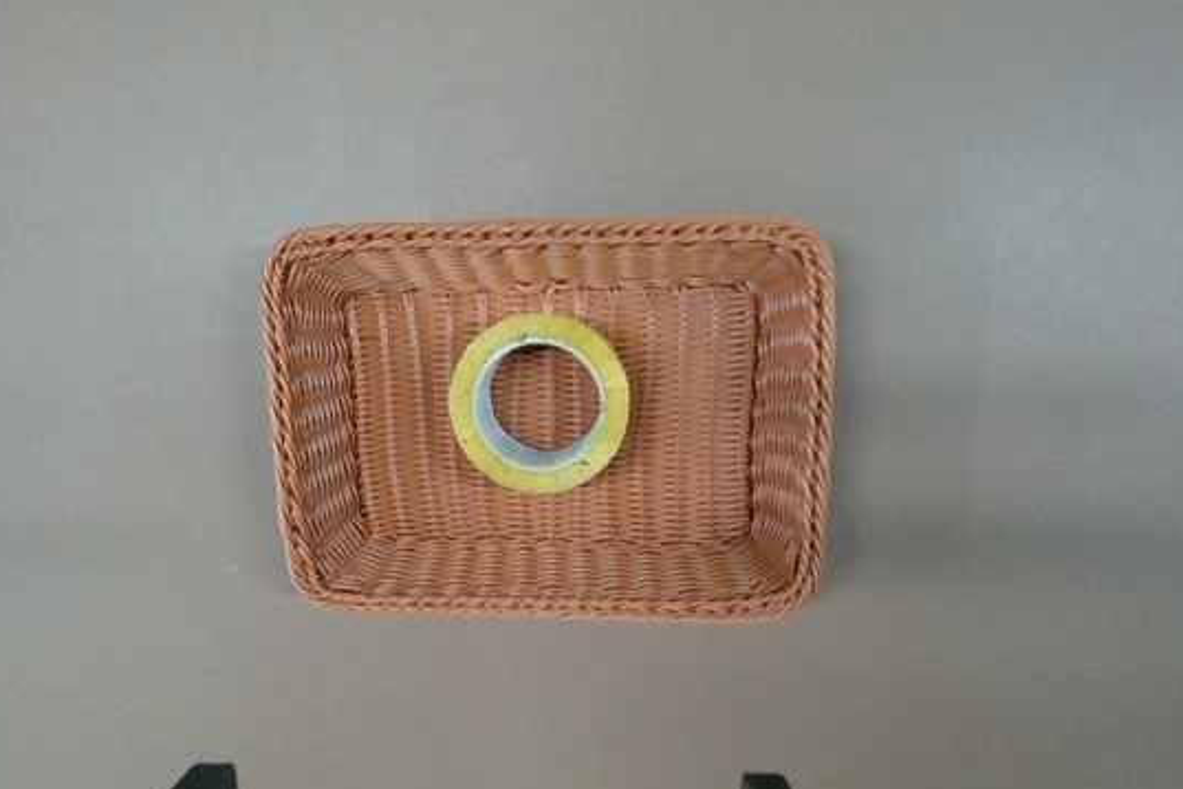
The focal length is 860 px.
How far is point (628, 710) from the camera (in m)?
0.625
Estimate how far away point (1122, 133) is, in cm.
51.9
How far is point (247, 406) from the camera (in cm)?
60.1
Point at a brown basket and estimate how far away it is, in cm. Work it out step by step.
Location: (701, 525)
Edge pixels: (274, 418), (829, 418)
Apparent span = 829 - 274 = 555 px
Actual span: about 34.3 cm
Distance = focal length * actual span / apparent span = 860 * 34.3 / 555 = 53.1 cm
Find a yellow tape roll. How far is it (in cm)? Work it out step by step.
Location: (529, 470)
Edge pixels: (450, 403), (628, 403)
Apparent span = 628 - 450 = 178 px
Actual span: about 11.1 cm
Distance = focal length * actual span / apparent span = 860 * 11.1 / 178 = 53.6 cm
